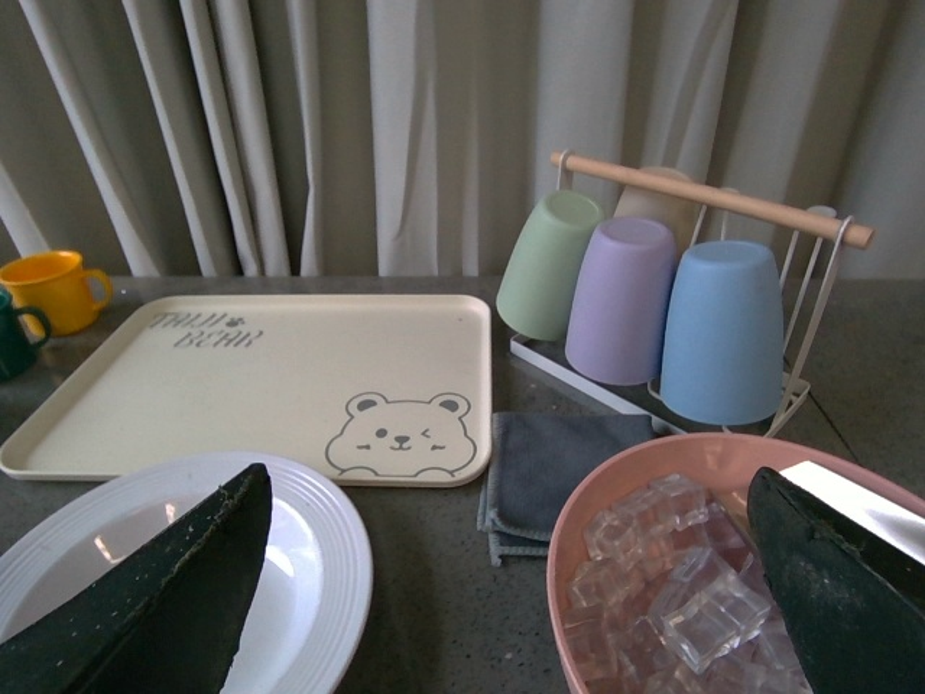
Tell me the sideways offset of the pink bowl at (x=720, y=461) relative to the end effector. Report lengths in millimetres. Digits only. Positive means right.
129
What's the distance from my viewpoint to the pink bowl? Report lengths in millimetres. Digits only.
306
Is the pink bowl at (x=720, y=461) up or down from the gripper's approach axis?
down
